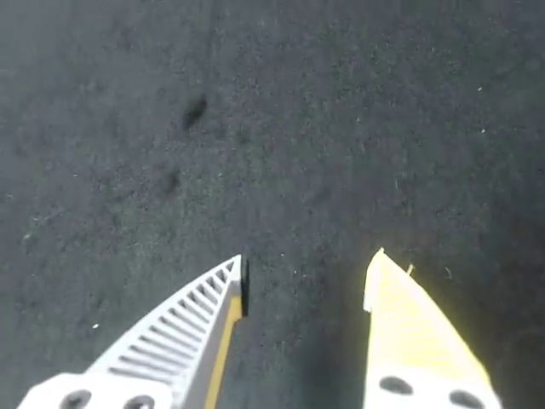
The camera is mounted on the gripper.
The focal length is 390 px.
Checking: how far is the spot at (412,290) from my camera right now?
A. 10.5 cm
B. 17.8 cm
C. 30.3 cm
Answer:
A.
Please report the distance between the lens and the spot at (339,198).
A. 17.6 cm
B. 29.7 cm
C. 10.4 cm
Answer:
A.
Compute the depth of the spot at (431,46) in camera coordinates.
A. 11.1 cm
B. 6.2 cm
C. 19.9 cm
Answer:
C.
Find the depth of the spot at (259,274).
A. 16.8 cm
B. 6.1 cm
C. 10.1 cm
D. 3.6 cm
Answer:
A.
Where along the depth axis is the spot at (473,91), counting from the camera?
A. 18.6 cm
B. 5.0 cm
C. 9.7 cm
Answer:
A.
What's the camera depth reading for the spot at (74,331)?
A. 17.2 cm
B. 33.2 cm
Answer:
A.
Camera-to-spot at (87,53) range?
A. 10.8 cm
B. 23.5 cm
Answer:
B.
